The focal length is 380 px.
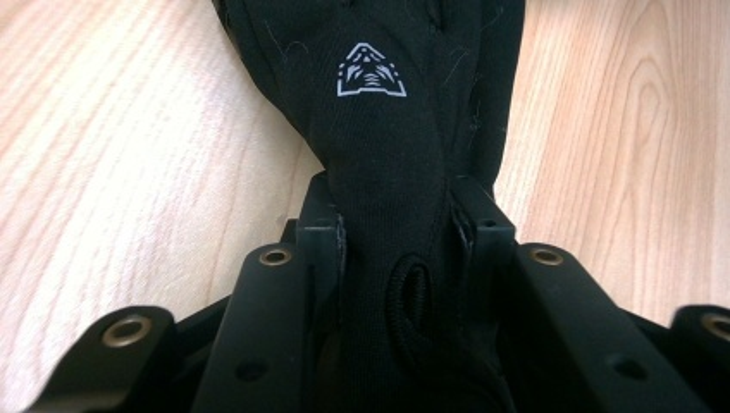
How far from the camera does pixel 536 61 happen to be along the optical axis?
152 mm

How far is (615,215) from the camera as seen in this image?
13.9 centimetres

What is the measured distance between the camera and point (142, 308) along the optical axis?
6.3 centimetres

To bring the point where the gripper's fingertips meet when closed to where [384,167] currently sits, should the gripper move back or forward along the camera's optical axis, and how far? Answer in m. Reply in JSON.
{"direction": "back", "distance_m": 0.026}

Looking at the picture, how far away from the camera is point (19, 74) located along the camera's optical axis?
107 millimetres

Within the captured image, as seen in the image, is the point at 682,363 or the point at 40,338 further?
the point at 40,338

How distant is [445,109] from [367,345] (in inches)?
2.50

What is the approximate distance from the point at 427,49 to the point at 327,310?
7.1cm

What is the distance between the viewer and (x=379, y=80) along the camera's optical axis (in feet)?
0.29

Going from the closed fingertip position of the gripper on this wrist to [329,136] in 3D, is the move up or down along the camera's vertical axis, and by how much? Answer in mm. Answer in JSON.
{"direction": "up", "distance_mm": 19}

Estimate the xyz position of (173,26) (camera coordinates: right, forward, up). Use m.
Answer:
(-0.063, 0.121, 0.059)

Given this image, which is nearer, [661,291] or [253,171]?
[253,171]

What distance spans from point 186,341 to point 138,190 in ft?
0.19

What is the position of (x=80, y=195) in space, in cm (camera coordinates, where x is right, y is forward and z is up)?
(-7.8, 10.2, 0.3)

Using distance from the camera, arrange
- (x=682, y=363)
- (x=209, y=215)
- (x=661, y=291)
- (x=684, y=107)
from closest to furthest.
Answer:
1. (x=682, y=363)
2. (x=209, y=215)
3. (x=661, y=291)
4. (x=684, y=107)

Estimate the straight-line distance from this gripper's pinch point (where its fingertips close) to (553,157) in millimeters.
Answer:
71

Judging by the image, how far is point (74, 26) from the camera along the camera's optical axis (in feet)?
0.38

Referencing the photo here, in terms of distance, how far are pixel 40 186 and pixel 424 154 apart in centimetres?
10.3

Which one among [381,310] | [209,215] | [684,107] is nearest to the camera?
[381,310]

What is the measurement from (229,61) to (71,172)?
0.187ft

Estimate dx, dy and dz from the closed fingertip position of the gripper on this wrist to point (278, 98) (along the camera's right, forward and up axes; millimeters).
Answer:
(-37, 6, 36)

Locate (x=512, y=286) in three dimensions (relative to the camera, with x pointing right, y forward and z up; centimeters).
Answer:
(3.0, 7.7, -1.6)

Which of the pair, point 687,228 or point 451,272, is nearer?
point 451,272

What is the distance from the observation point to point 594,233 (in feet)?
0.44

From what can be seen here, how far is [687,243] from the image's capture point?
0.470 ft

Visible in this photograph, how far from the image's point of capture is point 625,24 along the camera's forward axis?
0.17m

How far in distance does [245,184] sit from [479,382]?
82 millimetres
